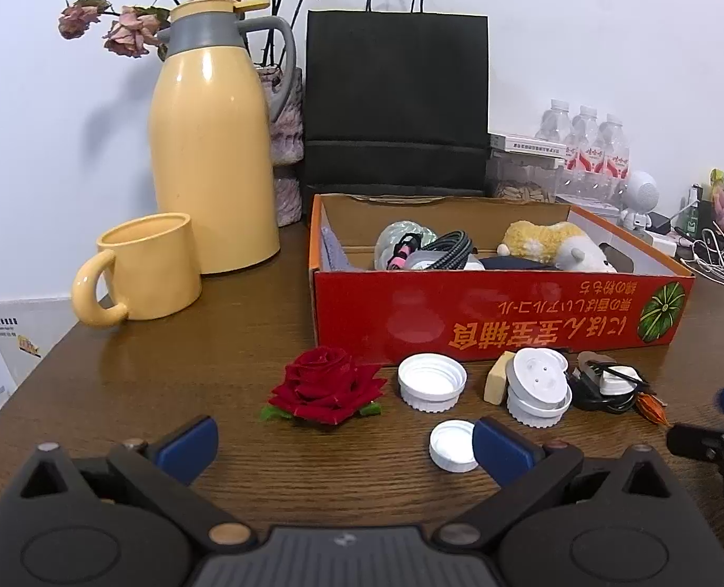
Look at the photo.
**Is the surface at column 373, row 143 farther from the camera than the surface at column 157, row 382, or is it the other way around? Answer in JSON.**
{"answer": "surface at column 373, row 143"}

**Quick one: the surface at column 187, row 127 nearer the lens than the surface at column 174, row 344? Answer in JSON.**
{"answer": false}

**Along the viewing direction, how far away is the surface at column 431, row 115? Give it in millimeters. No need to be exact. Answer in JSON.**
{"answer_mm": 498}

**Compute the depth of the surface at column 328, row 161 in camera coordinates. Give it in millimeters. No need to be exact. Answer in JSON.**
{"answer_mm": 526}

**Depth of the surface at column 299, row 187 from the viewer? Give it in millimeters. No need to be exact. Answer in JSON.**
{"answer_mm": 561}

